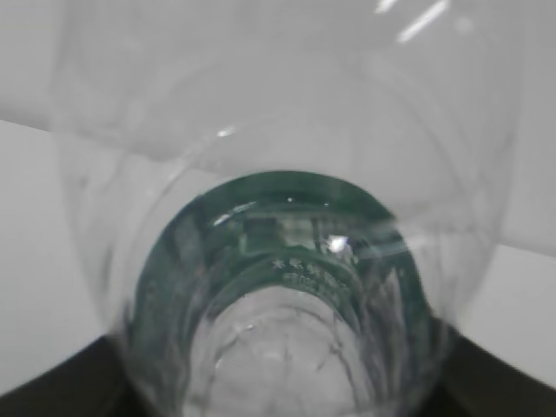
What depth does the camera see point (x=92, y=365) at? 72mm.
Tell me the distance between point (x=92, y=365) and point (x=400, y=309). 63mm.
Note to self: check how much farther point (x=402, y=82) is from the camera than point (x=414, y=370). 292mm.
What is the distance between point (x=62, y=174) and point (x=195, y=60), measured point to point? 166mm.
